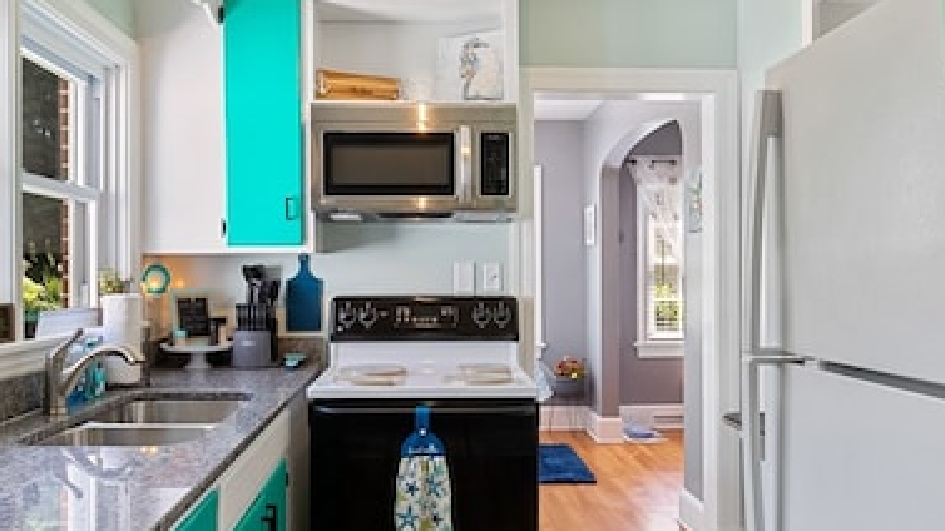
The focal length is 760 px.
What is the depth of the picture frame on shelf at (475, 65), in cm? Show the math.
Opposite edges: (470, 33), (470, 100)
Real size: about 25.3 cm
Size in the image = 100 - 33 = 67 px
Depth = focal length * real size / size in the image = 760 * 25.3 / 67 = 287.0 cm
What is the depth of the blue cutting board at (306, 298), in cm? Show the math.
Opposite edges: (304, 253), (304, 332)
Real size: about 31.0 cm
Size in the image = 332 - 253 = 79 px
Depth = focal length * real size / size in the image = 760 * 31.0 / 79 = 298.2 cm
